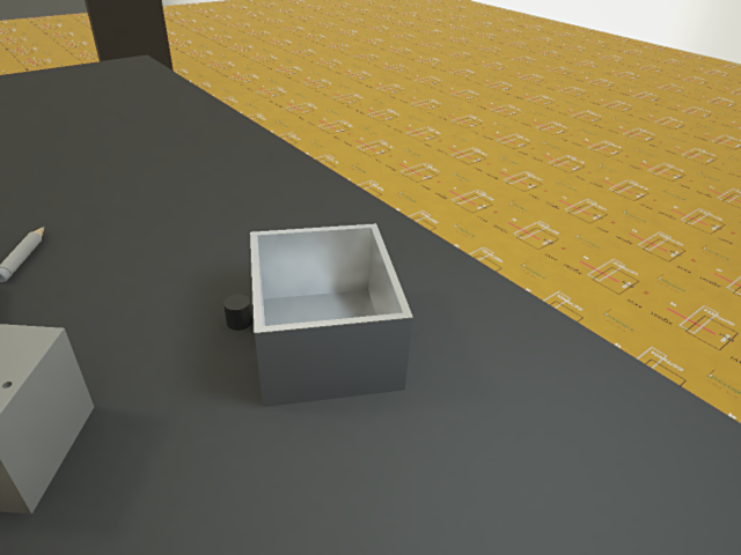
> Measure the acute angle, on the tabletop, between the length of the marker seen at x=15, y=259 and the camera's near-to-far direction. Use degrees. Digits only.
2
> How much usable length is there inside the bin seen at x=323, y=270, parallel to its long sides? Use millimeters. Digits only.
113
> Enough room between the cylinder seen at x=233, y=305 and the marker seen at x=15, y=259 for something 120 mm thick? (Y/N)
Y.
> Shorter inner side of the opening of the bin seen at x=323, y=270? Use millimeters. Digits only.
94
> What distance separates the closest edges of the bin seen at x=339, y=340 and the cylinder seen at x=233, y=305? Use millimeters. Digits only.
5
